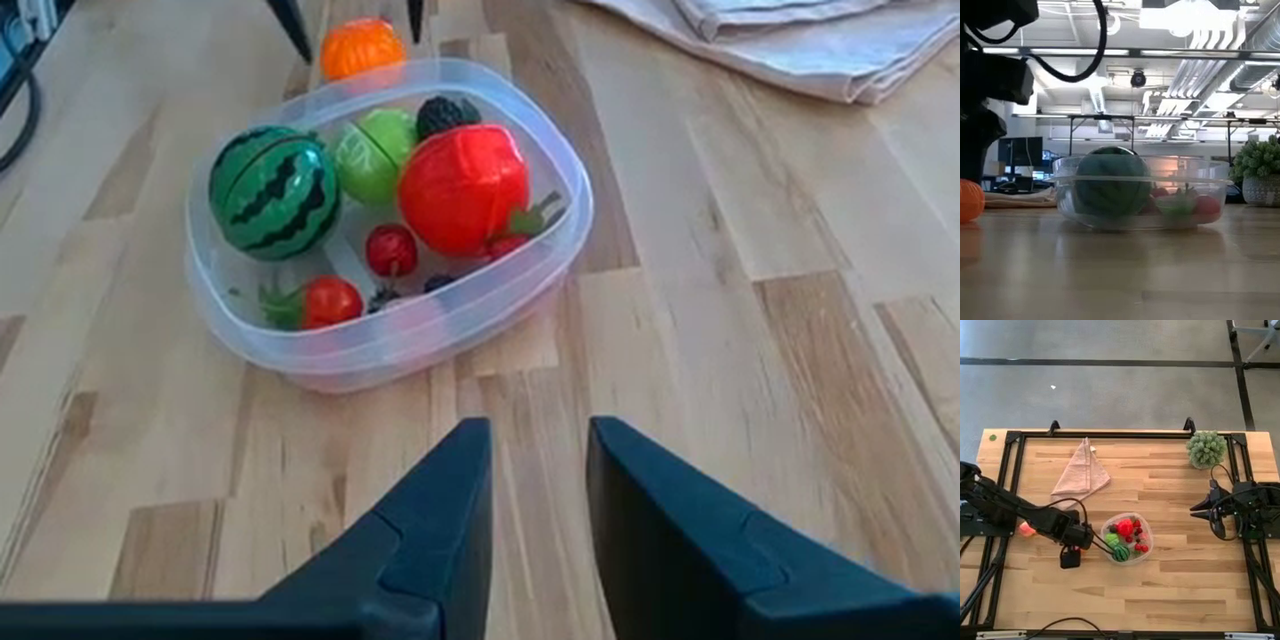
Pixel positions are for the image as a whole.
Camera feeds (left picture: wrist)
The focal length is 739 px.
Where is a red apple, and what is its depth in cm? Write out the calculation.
Location: (466, 184)
Endpoints: (418, 234), (509, 133)
Apparent size = √((509 - 418)² + (234 - 133)²) = 136 px
Actual size ≈ 5.7 cm
Distance = focal length · actual size / apparent size = 739 · 5.7 / 136 = 31.0 cm
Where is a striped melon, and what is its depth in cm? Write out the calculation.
Location: (273, 189)
Endpoints: (260, 126), (288, 257)
Apparent size = √((288 - 260)² + (257 - 126)²) = 134 px
Actual size ≈ 5.8 cm
Distance = focal length · actual size / apparent size = 739 · 5.8 / 134 = 32.0 cm
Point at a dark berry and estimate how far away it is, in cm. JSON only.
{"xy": [448, 116], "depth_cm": 33.0}
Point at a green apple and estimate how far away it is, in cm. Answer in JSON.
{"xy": [380, 144], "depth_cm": 33.1}
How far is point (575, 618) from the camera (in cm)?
23.2
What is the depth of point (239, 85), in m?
0.483
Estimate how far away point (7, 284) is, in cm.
38.1
